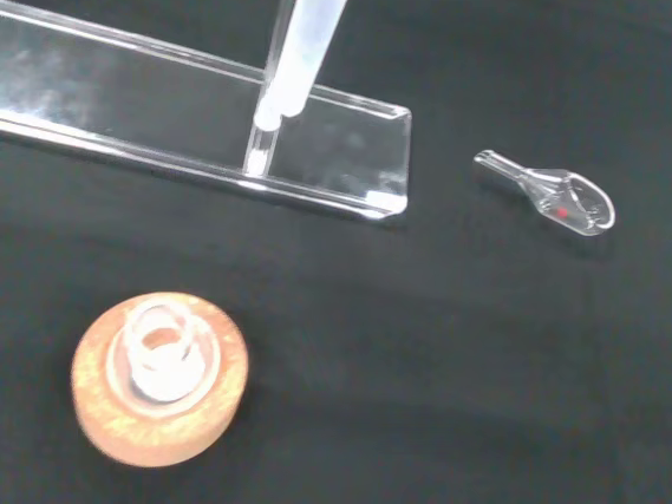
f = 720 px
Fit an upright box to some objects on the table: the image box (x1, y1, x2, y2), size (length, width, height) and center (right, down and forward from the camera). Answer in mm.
- round cork stand: [71, 293, 248, 467], [78, 77, 35], [-84, 62, 360] mm

